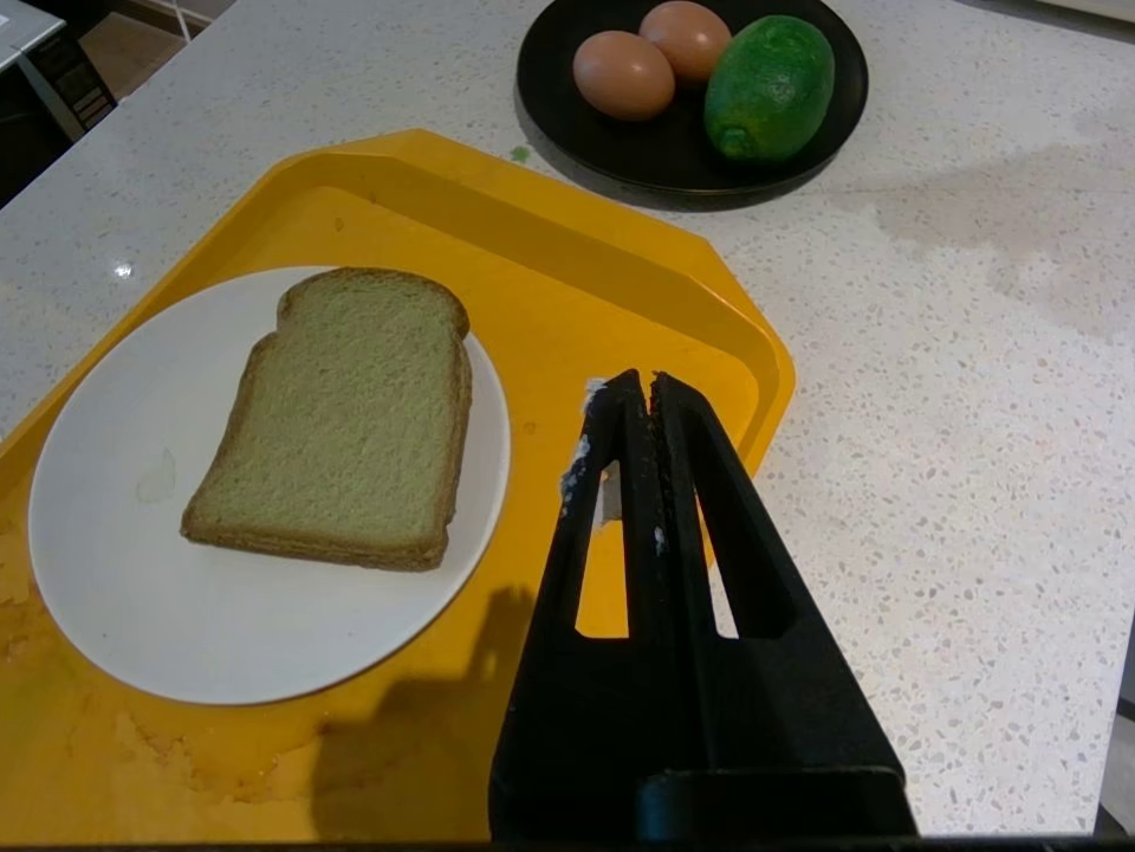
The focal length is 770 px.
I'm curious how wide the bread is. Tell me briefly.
It's about 0.104 m across.

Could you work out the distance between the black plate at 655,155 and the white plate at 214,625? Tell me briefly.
Around 0.324 m.

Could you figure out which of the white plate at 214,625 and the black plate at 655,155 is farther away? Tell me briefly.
Looks like the black plate.

